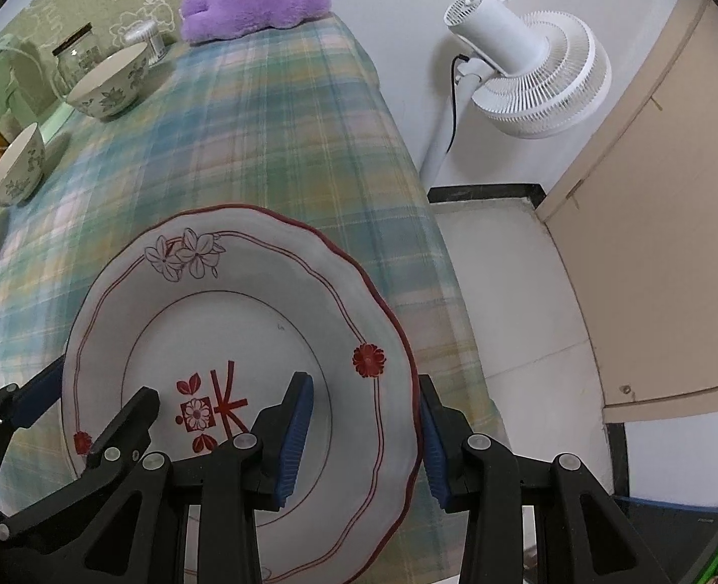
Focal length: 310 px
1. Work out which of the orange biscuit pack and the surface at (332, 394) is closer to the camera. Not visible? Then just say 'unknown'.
unknown
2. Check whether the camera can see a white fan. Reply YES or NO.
YES
